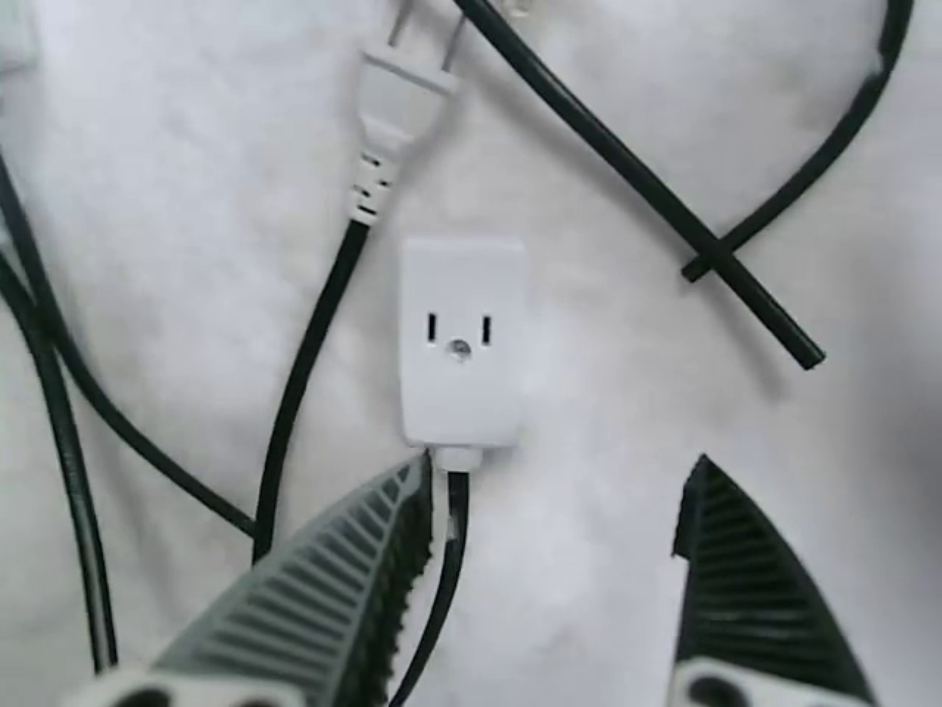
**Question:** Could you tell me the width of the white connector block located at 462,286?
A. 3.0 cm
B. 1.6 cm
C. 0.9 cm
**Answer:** A

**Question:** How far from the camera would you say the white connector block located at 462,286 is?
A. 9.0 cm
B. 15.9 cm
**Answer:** B

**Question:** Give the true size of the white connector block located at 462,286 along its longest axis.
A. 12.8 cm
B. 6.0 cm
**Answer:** B

